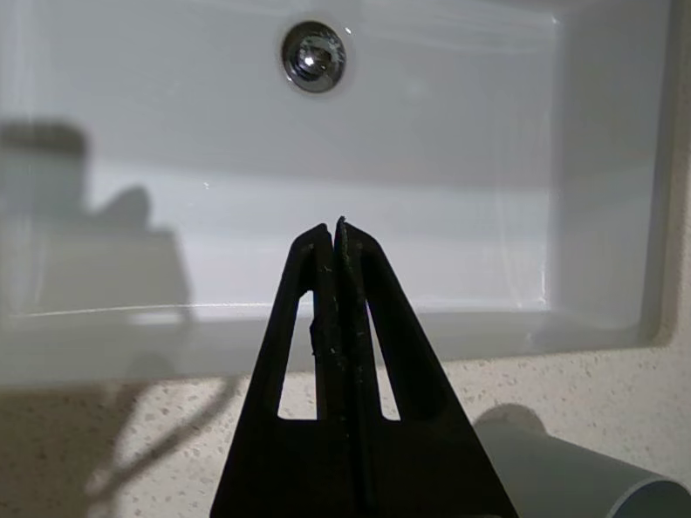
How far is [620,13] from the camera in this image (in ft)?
1.437

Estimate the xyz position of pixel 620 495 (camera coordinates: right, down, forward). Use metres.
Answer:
(0.129, 0.112, 0.278)

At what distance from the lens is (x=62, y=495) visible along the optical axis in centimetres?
26.0

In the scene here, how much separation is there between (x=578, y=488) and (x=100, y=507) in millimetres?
239

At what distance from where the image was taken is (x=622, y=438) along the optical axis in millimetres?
449

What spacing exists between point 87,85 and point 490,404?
31.4 cm

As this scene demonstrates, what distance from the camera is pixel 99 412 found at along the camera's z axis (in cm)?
26.6

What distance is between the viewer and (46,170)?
278 mm

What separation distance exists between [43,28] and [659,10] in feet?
1.351

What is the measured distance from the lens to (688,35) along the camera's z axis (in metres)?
0.448

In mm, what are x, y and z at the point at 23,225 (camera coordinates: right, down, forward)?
(-163, -17, 273)

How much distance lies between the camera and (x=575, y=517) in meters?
0.285

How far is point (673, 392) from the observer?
47.3 centimetres

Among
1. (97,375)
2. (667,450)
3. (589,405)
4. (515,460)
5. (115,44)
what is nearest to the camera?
(97,375)

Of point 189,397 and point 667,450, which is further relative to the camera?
point 667,450

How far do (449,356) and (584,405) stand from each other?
0.122 m

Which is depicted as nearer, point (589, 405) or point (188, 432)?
point (188, 432)

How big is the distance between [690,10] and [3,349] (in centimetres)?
50.7

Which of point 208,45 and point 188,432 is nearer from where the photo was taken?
point 188,432

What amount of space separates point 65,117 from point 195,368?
0.147 meters

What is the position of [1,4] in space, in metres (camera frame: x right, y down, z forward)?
(-0.162, -0.120, 0.255)

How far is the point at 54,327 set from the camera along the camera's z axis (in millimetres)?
281

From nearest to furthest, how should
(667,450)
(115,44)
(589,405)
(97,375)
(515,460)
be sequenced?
(97,375) → (115,44) → (515,460) → (589,405) → (667,450)
